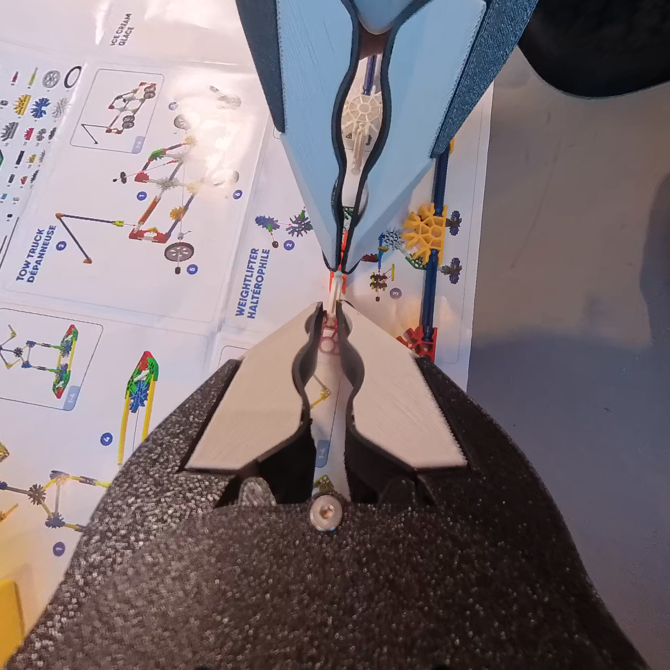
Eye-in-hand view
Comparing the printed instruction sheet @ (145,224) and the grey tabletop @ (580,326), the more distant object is the printed instruction sheet.
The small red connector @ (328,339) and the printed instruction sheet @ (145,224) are 14.1 cm apart.
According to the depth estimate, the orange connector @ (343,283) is 16.5 cm from the camera.
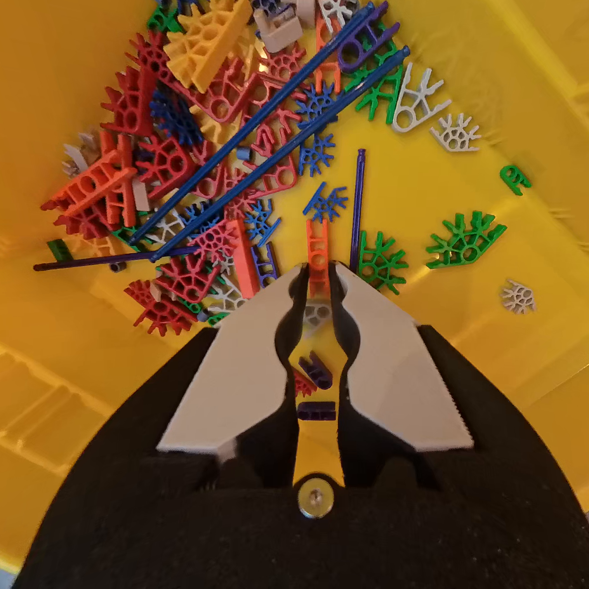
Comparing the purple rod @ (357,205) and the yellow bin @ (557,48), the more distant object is the purple rod.
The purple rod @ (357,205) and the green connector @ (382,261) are 3.0 cm apart.
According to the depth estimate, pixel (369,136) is 13.2 cm from the camera.
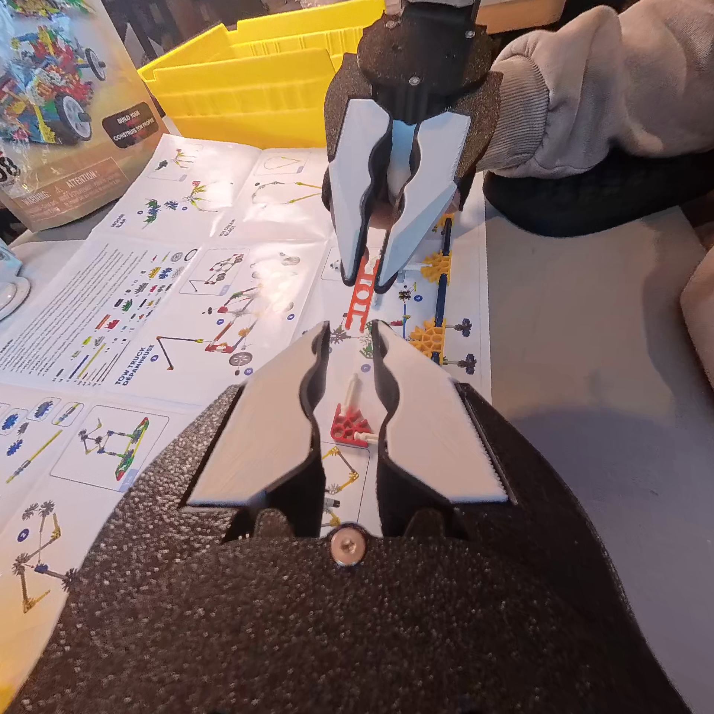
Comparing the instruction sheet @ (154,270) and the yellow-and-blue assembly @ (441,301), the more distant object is the instruction sheet.
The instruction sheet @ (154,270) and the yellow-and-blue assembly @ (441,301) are 29.8 cm apart.
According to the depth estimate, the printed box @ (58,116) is 35.6 cm from the camera.
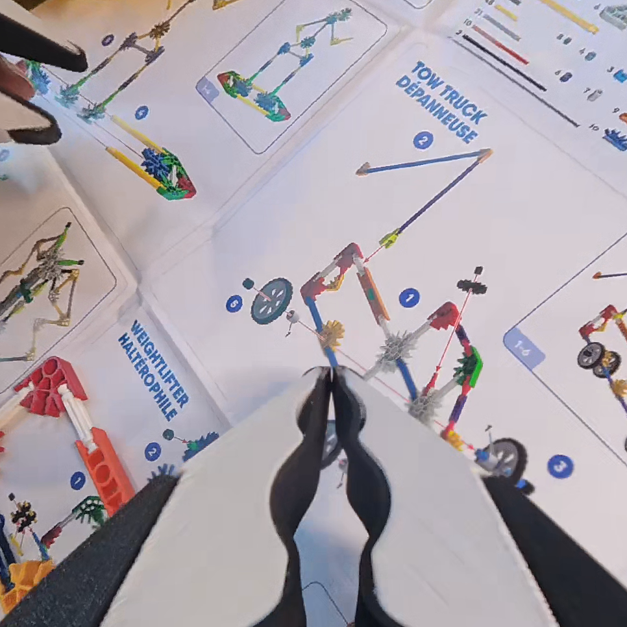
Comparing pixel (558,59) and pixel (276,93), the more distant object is pixel (276,93).
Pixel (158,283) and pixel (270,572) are 16.3 cm apart.
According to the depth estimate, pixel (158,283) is 21.6 cm from the camera.
